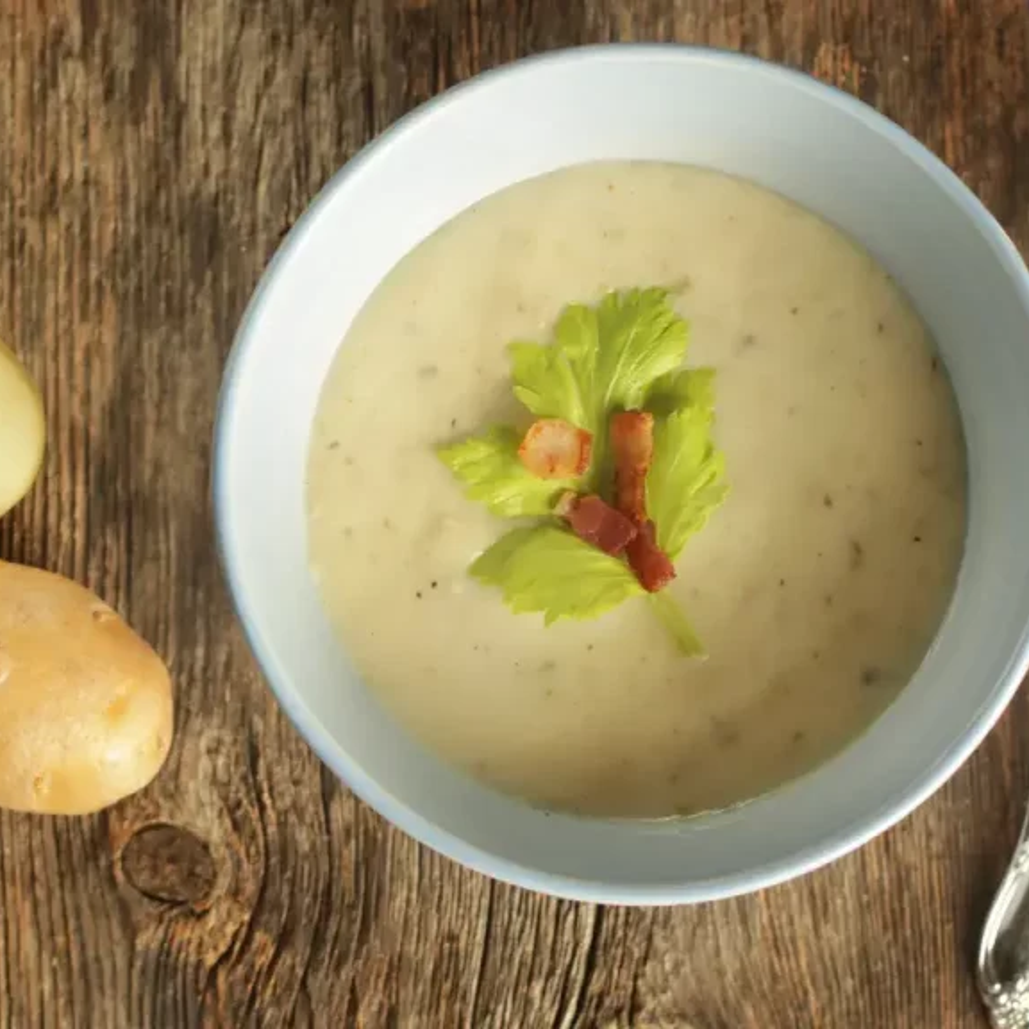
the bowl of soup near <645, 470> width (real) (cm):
16
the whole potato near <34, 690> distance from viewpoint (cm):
42
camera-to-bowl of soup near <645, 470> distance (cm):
41
